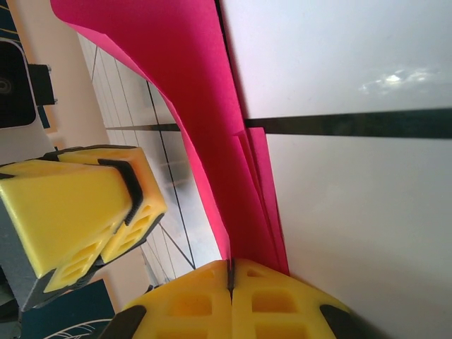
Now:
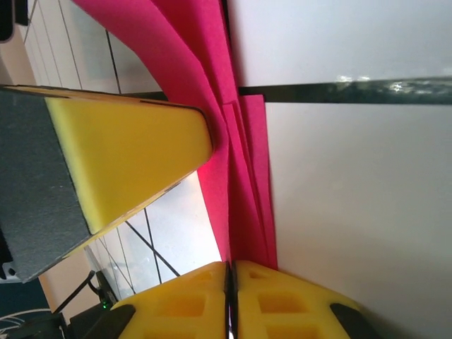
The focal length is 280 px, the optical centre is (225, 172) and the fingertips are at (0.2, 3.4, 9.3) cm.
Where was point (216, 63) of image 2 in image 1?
[223, 98]
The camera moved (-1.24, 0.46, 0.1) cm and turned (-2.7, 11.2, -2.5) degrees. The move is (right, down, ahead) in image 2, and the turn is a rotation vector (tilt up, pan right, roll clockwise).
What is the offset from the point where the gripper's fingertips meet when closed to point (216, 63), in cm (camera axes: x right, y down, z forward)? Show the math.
Match in image 1: (223, 98)
Lens distortion: small
With the camera's turn undone = (223, 98) rotated by (2.7, -11.2, 2.5) degrees = (171, 81)
Parallax in x = 171 − 216 = -45 px
Pixels from centre = 171 − 225 = -54 px
Depth = (focal length × move right − pixels from centre × move ahead) / parallax = (280 × (-1.24) − (-54) × 0.1) / (-45) = (-347.2 − (-5.4)) / (-45) = -341.8 / (-45) = 7.6 cm
Right of the camera = (x − centre x) × depth / focal length = (216 − 225) × 7.6 / 280 = -0.2 cm
Down from the camera = (y − centre y) × depth / focal length = (63 − 172) × 7.6 / 280 = -3.0 cm
From the fingertips = (right, down, depth) − fingertips = (-0.2, -3.0, 7.6) − (0.2, 3.4, 9.3) = (-0.4, -6.4, -1.7) cm
Is that point where the fingertips would close? no
